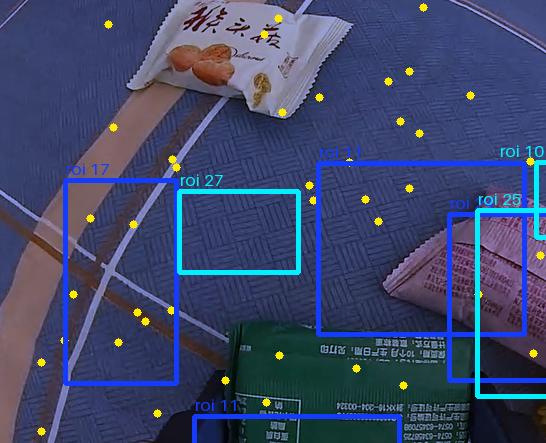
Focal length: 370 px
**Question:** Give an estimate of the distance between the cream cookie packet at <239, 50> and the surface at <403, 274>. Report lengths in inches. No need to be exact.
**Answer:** 4 in

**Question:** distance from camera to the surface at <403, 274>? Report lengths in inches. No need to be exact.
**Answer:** 5 in

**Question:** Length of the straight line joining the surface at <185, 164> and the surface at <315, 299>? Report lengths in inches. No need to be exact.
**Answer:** 3 in

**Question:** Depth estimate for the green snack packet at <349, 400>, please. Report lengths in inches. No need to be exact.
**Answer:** 4 in

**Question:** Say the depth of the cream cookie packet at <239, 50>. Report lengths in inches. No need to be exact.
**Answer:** 6 in

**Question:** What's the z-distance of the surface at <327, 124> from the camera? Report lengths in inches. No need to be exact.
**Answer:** 6 in

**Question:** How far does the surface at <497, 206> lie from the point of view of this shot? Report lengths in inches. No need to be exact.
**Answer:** 4 in

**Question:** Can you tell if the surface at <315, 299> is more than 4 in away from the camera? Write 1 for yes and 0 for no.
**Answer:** 1

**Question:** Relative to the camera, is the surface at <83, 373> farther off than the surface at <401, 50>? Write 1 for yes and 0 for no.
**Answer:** 0

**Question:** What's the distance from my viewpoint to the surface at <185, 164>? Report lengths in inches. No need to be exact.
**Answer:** 6 in

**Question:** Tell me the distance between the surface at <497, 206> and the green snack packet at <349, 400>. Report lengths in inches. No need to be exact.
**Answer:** 3 in

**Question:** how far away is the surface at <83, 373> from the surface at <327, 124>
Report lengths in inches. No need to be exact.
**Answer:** 5 in

